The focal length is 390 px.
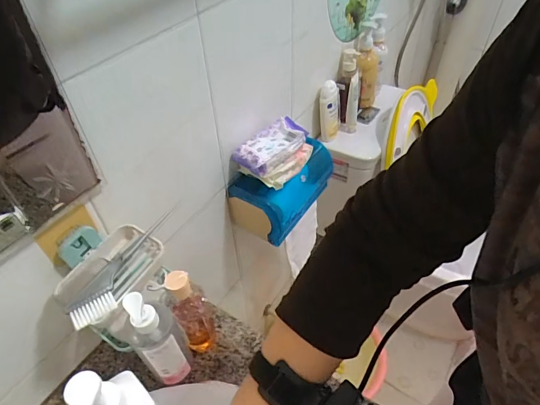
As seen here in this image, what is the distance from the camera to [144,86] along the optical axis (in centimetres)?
61.2

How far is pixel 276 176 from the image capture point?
2.398ft

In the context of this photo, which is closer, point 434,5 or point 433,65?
point 434,5

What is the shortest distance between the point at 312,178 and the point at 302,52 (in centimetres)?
29.9

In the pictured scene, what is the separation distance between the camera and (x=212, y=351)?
0.619 m

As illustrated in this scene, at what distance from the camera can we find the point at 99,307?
1.546ft

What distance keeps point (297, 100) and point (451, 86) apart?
112.0 centimetres

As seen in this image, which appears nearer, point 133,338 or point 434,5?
point 133,338

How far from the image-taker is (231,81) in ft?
2.854

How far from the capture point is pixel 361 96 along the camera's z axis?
108.1 cm

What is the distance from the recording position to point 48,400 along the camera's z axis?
580 millimetres

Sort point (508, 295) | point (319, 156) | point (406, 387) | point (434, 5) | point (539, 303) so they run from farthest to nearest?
1. point (434, 5)
2. point (406, 387)
3. point (319, 156)
4. point (508, 295)
5. point (539, 303)

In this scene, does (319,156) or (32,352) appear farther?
(319,156)

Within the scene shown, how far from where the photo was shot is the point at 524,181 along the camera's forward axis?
23.5 cm

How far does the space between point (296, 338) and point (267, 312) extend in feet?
3.241

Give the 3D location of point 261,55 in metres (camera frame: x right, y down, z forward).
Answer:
(-0.019, -0.316, 0.830)

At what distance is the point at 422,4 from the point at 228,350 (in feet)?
4.317

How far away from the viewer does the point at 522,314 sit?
0.785 ft

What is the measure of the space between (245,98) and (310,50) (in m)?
0.194

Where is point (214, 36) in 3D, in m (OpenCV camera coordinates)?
(-0.095, -0.283, 0.658)

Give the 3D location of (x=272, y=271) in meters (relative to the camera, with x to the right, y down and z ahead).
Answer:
(0.008, 0.219, 1.215)

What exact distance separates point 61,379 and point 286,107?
0.809 m

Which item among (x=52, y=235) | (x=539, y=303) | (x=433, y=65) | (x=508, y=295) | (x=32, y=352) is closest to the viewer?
(x=539, y=303)
